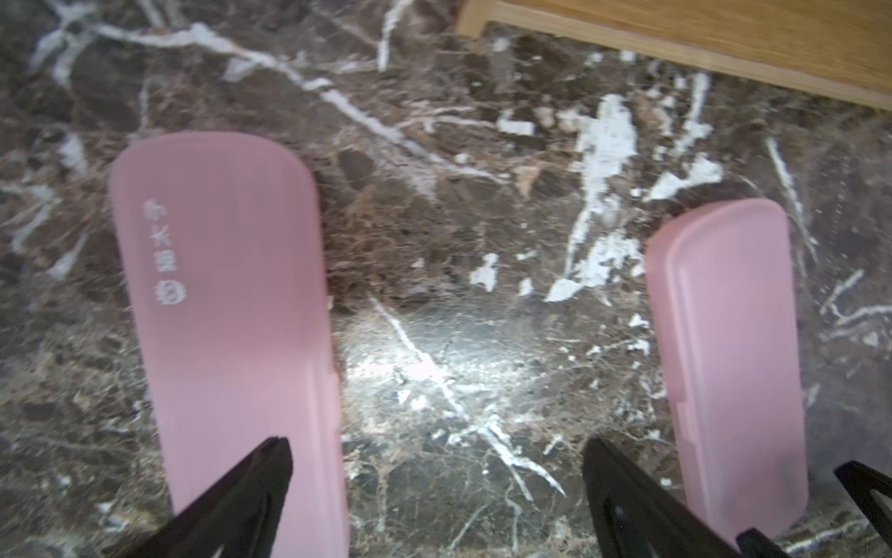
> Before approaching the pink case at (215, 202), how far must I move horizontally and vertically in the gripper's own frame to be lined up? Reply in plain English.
Aligning the claw with the pink case at (215, 202) in the gripper's own frame takes 0.086 metres left and 0.058 metres up.
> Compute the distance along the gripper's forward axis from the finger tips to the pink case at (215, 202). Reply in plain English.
The approach-axis offset between the TCP and the pink case at (215, 202) is 0.059 metres.
